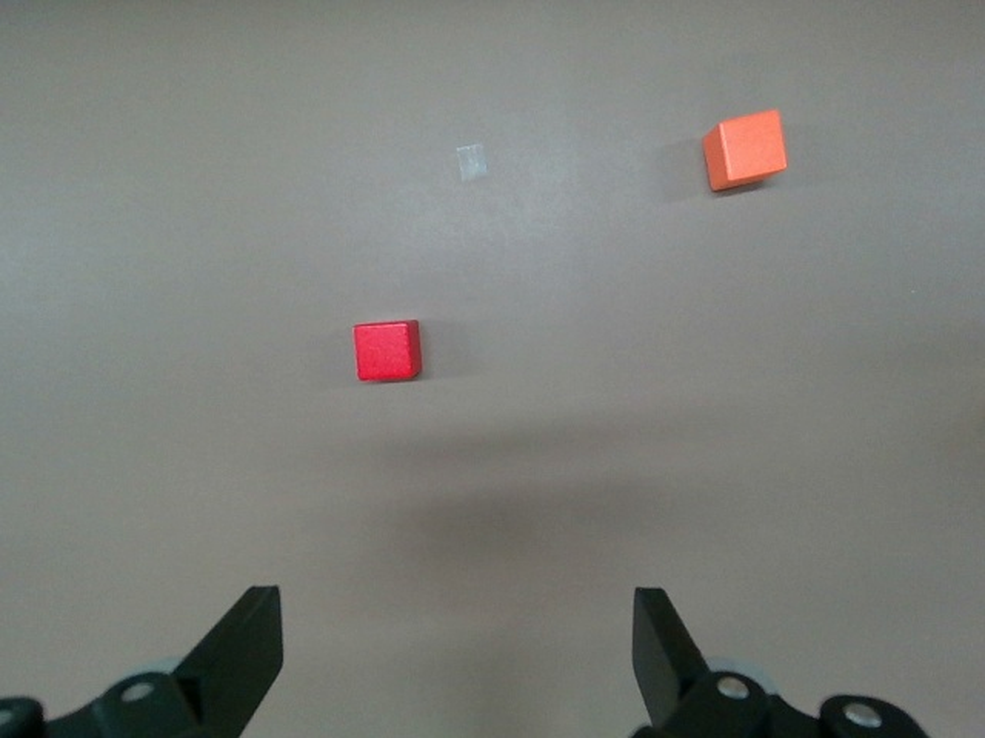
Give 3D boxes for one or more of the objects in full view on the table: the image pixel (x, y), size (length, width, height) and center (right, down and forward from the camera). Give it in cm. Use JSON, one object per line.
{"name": "orange cube", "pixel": [745, 149], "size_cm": [5.8, 5.4, 4.6], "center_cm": [21.4, -18.5, 51.4]}
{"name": "red cube", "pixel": [390, 351], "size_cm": [5.2, 4.9, 5.4], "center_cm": [-9.2, -1.8, 54.6]}

